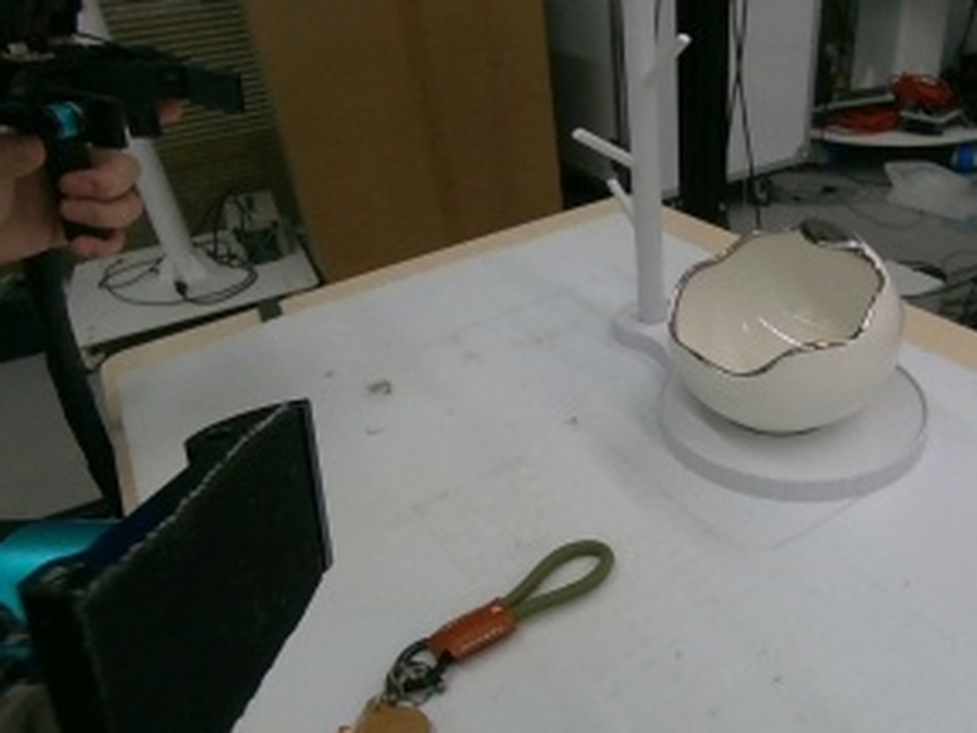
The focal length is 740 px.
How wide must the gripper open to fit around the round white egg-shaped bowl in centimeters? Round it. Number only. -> 12
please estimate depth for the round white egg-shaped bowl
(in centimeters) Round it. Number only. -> 47
